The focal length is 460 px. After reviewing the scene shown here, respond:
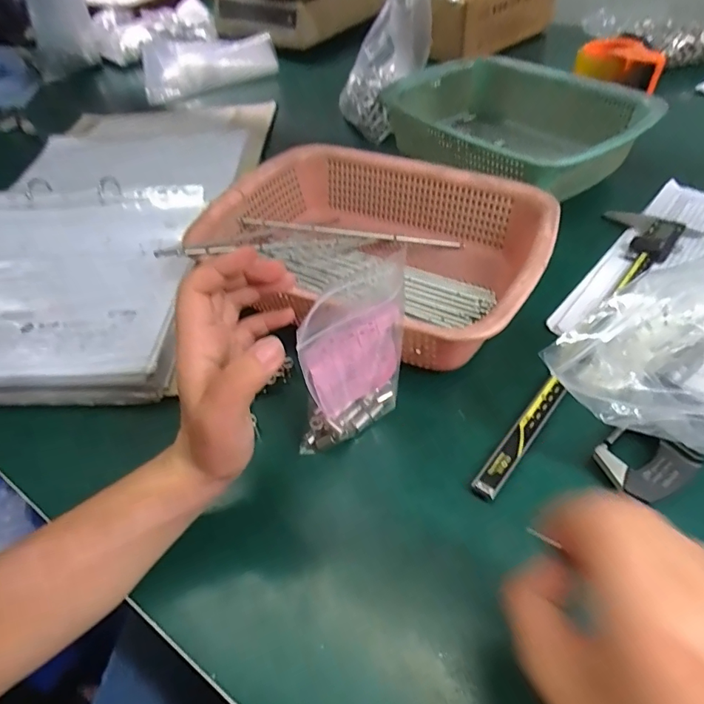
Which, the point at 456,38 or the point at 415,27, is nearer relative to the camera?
the point at 415,27

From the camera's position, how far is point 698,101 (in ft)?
2.189

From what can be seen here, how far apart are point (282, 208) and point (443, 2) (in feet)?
1.629

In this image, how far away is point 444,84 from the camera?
63.0 cm

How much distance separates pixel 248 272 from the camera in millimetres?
272

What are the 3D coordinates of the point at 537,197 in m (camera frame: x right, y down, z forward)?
(0.170, -0.141, 0.426)

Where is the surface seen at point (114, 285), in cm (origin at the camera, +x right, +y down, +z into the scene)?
(-21.9, -6.2, 43.0)

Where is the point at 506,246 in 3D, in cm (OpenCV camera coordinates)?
(15.6, -10.6, 46.7)

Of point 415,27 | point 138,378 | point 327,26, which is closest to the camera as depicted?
point 138,378

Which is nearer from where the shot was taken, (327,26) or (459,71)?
(459,71)

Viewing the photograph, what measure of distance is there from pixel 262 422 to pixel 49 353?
0.596 ft

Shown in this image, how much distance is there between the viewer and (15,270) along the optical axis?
0.438 meters

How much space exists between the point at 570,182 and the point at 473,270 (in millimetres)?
131

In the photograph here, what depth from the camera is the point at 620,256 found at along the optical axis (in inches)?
18.27

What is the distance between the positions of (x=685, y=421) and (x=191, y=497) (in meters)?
0.278

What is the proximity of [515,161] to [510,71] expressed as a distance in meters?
0.256

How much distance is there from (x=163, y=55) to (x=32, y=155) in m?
0.270

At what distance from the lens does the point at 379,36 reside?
2.139 ft

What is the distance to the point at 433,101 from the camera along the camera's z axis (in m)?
0.641

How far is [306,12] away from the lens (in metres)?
0.858

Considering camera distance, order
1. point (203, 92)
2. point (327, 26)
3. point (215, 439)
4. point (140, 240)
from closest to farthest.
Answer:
point (215, 439), point (140, 240), point (203, 92), point (327, 26)

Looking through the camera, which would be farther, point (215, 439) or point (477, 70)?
point (477, 70)

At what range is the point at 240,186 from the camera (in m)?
0.460
